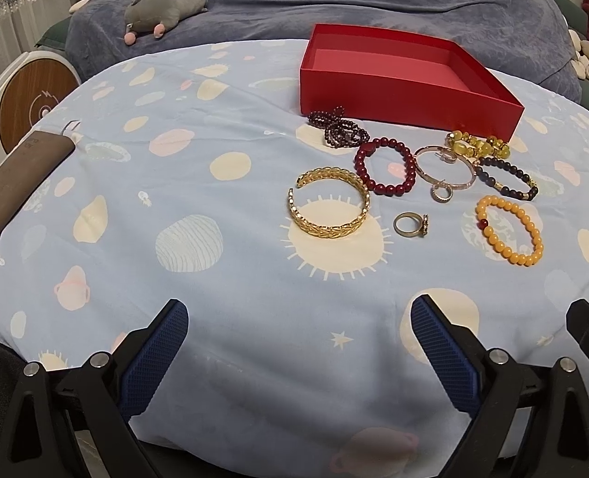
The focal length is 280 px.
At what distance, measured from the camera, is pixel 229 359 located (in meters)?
0.135

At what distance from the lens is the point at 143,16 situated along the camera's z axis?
69.9 cm

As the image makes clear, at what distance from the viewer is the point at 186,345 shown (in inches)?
5.45

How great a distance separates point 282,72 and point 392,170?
0.753 ft

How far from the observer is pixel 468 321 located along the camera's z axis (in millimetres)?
138

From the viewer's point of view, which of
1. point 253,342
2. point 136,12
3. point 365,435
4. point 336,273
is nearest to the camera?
point 365,435

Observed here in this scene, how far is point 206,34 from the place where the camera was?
0.756 metres

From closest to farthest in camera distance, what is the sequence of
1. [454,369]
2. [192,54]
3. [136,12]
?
[454,369] < [192,54] < [136,12]

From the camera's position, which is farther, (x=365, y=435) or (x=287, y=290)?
(x=287, y=290)

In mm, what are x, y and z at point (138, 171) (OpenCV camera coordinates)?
(-140, -58, 222)

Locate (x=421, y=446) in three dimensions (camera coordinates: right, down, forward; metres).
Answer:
(0.061, 0.104, 0.102)

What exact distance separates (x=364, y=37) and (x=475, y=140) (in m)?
0.271

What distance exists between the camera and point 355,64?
0.350 meters

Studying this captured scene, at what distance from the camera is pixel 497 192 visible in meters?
0.197

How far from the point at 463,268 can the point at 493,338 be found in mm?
51

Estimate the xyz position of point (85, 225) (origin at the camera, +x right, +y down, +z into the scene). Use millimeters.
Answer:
(-174, -8, 189)

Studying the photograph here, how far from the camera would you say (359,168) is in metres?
0.208

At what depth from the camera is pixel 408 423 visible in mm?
110

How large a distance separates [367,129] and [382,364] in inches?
8.08

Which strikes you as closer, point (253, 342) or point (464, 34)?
point (253, 342)

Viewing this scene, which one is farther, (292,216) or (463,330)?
(292,216)

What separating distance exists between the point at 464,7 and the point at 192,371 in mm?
1509

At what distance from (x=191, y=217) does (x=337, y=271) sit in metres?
0.106
